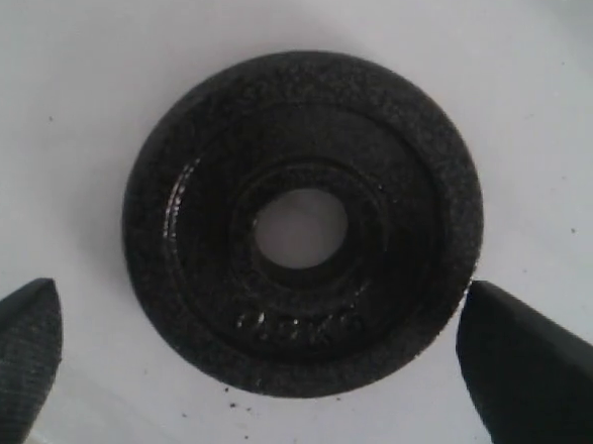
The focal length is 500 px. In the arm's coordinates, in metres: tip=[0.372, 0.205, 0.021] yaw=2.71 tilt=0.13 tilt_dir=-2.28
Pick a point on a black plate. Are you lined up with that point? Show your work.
Black plate: at (198, 223)
Where the gripper would land: (265, 306)
Offset right in the picture ≈ -0.017 m
Offset up in the picture ≈ 0.021 m
Picture right, in the arm's axes = (cos(yaw), sin(yaw)) = (cos(2.71), sin(2.71)) = (-0.908, 0.418)
Picture up, in the arm's axes = (-sin(yaw), cos(yaw)) = (-0.418, -0.908)
Move = offset right × picture right + offset up × picture up = -0.017 × (-0.908, 0.418) + 0.021 × (-0.418, -0.908) = (0.007, -0.026) m
New position = tip + move = (0.372, 0.205) + (0.007, -0.026) = (0.379, 0.179) m
Distance to move = √(0.007² + (-0.026)²) = 0.027 m
Lined up (within 0.02 m)? 0.027 ≥ 0.02, so no
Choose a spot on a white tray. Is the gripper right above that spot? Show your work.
White tray: at (47, 63)
Where the gripper would land: (265, 306)
Offset right in the picture ≈ -0.054 m
Offset up in the picture ≈ 0.058 m
Picture right, in the arm's axes = (cos(yaw), sin(yaw)) = (cos(2.71), sin(2.71)) = (-0.908, 0.418)
Picture up, in the arm's axes = (-sin(yaw), cos(yaw)) = (-0.418, -0.908)
Move = offset right × picture right + offset up × picture up = -0.054 × (-0.908, 0.418) + 0.058 × (-0.418, -0.908) = (0.025, -0.075) m
New position = tip + move = (0.372, 0.205) + (0.025, -0.075) = (0.397, 0.130) m
Distance to move = √(0.025² + (-0.075)²) = 0.079 m
Lined up (within 0.02 m)? 0.079 ≥ 0.02, so no
